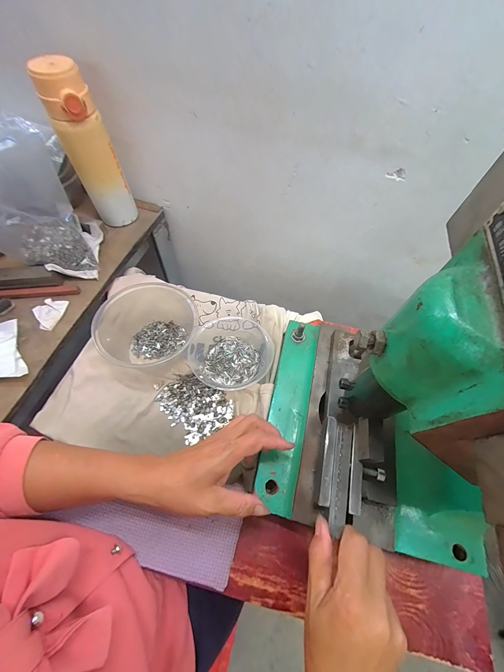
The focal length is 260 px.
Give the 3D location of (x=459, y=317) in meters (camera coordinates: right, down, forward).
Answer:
(0.103, -0.009, 0.130)

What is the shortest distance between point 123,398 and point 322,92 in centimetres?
48.0

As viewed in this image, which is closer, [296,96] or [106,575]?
[106,575]

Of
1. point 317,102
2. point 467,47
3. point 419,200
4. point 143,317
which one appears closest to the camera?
point 467,47

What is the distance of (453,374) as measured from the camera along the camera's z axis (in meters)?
0.141

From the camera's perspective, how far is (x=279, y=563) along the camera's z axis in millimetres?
317

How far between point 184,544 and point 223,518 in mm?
51

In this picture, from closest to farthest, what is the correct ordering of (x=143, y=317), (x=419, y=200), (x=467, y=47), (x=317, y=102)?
(x=467, y=47), (x=317, y=102), (x=419, y=200), (x=143, y=317)

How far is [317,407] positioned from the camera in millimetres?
338

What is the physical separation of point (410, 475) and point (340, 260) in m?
0.383

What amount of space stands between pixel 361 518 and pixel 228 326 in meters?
0.323

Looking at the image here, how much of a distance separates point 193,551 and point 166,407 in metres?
0.176

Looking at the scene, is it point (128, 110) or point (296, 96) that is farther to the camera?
point (128, 110)

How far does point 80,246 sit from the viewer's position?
440 millimetres

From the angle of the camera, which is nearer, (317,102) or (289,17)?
(289,17)

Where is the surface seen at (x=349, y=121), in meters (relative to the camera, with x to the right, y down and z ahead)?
(0.124, -0.272, 0.334)

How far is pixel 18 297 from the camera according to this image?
427 mm

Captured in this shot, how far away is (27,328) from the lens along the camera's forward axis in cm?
40.3

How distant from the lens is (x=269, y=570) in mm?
314

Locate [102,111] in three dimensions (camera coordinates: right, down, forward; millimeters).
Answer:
(-225, -338, 395)

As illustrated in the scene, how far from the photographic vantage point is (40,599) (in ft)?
0.631

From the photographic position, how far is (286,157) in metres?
0.399

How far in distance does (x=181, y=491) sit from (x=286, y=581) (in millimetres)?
196
